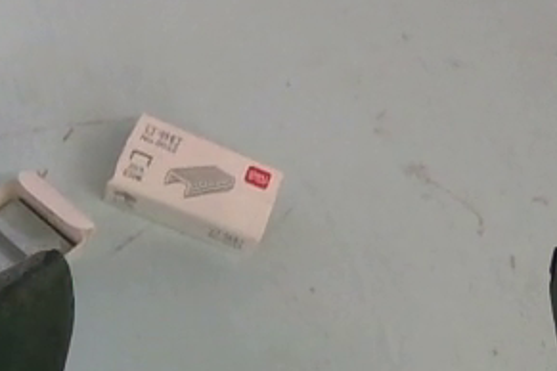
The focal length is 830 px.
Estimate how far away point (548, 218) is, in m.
0.34
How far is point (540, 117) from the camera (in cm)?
38.0
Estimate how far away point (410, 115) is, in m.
0.35
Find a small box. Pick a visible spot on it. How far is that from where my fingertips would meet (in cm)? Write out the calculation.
Where the fingertips would meet: at (311, 269), depth ≈ 14.9 cm
Small box: at (188, 186), depth ≈ 27.7 cm
Ahead = object depth - fingertip depth = 27.7 - 14.9 = 12.8 cm
Right of the fingertips ≈ -4.3 cm
Down from the fingertips ≈ -1.3 cm
Total distance = sqrt(ahead^2 + right^2 + down^2) = sqrt(12.8^2 + (-4.3)^2 + (-1.3)^2) = 13.6 cm
